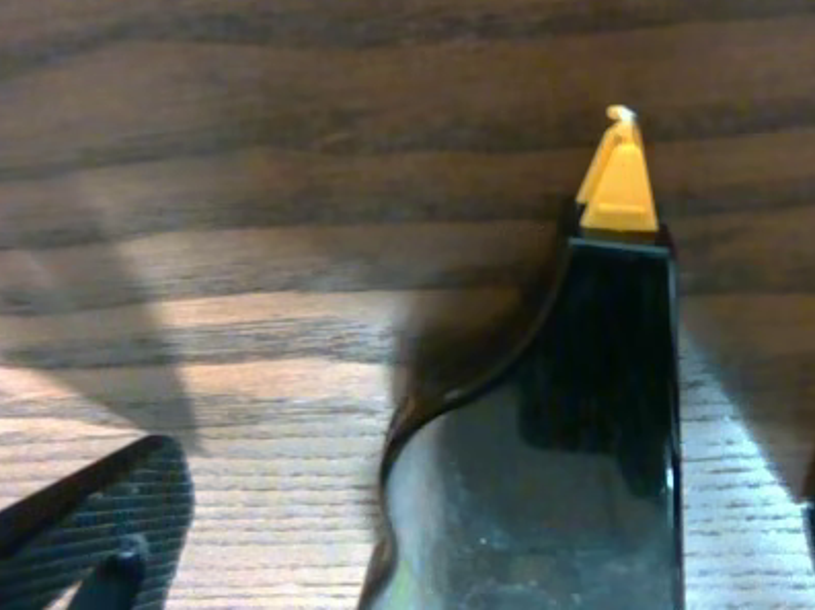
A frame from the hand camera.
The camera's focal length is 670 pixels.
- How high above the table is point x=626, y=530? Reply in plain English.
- Point x=626, y=530 is 17mm above the table.
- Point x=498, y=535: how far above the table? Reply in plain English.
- Relative to the table, the height of point x=498, y=535 is 18mm.
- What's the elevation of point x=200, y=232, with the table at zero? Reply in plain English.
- Measured up from the table, point x=200, y=232 is at 0mm.
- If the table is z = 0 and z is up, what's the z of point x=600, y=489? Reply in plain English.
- Relative to the table, the height of point x=600, y=489 is 16mm.
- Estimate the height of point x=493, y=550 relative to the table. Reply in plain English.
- Point x=493, y=550 is 18mm above the table.
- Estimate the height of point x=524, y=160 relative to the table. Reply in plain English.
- Relative to the table, the height of point x=524, y=160 is 0mm.
